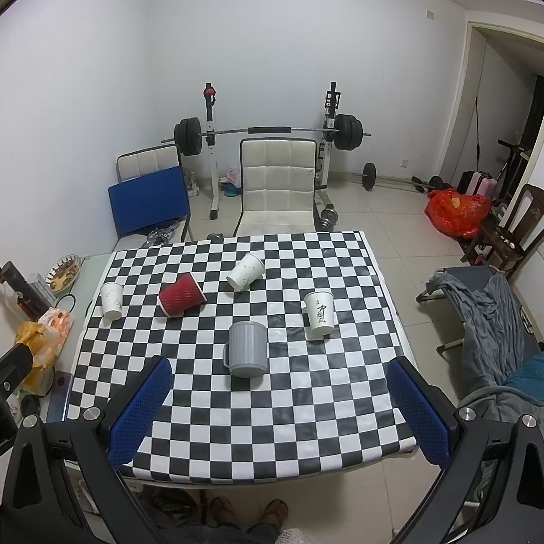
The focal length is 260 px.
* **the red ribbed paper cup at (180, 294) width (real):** 3.0 inches
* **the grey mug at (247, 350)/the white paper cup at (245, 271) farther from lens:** the white paper cup
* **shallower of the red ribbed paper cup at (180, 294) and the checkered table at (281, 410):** the checkered table
